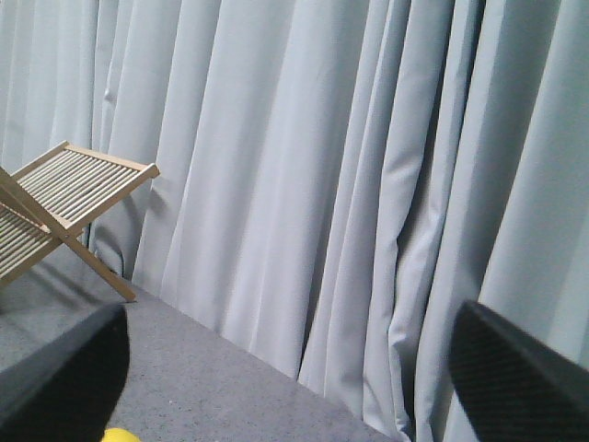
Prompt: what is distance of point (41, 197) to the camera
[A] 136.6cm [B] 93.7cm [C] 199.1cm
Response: [B]

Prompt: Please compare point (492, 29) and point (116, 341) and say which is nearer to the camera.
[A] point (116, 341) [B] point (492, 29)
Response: [A]

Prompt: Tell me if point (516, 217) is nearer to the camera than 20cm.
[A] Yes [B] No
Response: [B]

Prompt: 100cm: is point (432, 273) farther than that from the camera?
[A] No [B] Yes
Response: [A]

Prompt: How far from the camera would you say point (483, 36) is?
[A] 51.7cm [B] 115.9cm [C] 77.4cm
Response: [A]

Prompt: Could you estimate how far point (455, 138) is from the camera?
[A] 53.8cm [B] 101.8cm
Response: [A]

